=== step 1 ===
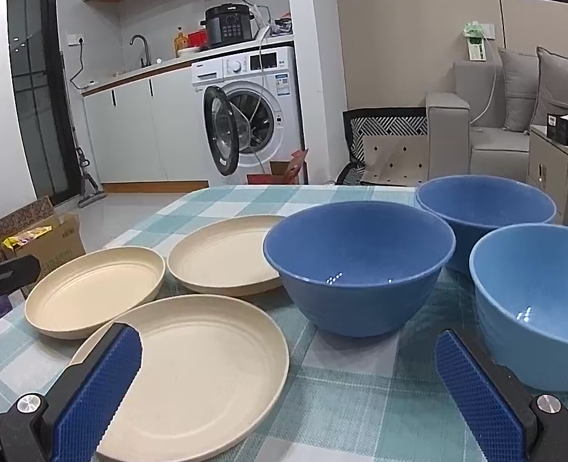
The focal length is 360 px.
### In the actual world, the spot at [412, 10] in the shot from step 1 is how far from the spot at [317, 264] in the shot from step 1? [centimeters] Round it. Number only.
210

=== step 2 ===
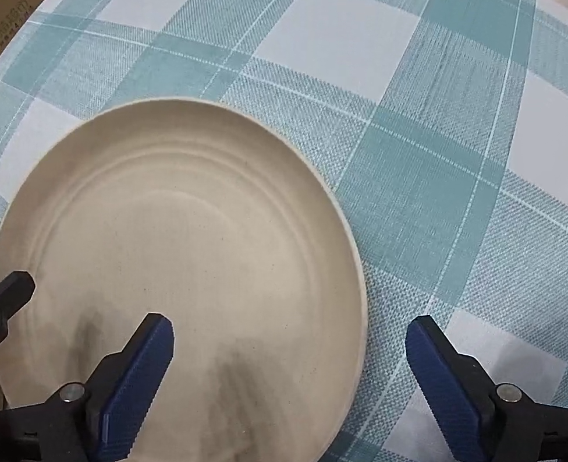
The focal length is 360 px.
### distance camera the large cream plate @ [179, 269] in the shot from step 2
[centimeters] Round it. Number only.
16

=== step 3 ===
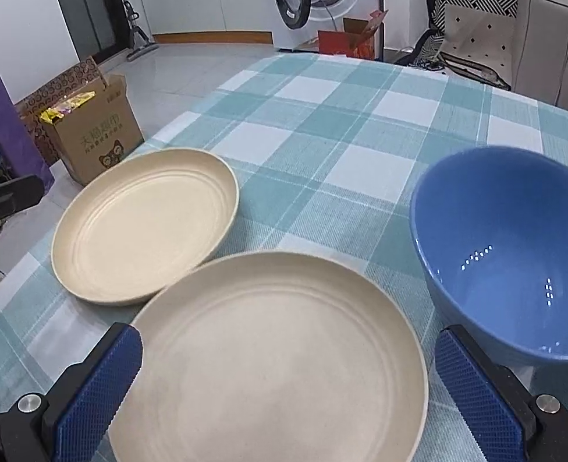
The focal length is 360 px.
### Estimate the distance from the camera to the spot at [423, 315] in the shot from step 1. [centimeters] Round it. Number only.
32

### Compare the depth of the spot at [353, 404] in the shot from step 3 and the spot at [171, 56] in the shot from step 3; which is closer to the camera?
spot at [353, 404] in the shot from step 3

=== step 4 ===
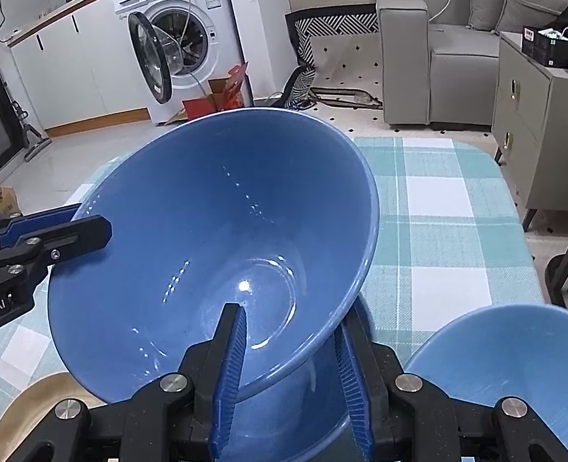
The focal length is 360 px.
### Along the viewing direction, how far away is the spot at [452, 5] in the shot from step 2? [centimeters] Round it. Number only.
17

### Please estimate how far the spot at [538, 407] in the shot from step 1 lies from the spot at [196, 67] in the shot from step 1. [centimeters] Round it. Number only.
211

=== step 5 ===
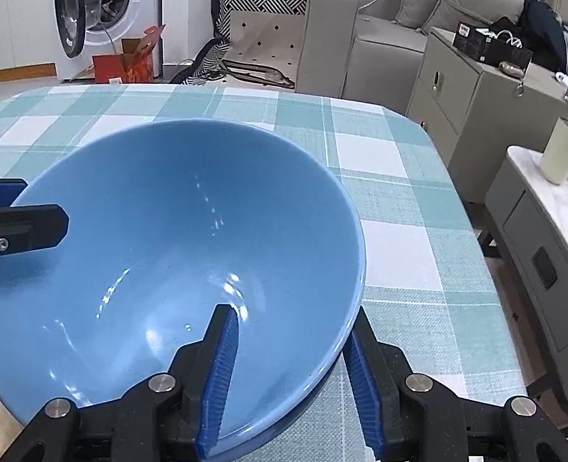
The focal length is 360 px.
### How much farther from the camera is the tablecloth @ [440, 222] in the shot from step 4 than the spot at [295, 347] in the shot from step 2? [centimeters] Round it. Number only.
22

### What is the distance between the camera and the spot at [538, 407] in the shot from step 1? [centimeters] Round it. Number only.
6

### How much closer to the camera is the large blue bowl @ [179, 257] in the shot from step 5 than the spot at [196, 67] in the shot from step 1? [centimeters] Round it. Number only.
164

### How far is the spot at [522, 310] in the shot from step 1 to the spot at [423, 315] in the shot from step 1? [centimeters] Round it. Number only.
10

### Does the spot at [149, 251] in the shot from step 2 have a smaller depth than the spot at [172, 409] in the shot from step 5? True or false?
false

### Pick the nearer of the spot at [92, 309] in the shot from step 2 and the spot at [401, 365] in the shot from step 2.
spot at [401, 365] in the shot from step 2

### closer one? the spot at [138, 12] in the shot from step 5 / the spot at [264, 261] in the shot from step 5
spot at [264, 261] in the shot from step 5

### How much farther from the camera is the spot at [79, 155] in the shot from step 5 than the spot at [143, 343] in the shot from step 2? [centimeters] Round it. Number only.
7

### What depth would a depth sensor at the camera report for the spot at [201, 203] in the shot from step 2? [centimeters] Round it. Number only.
17

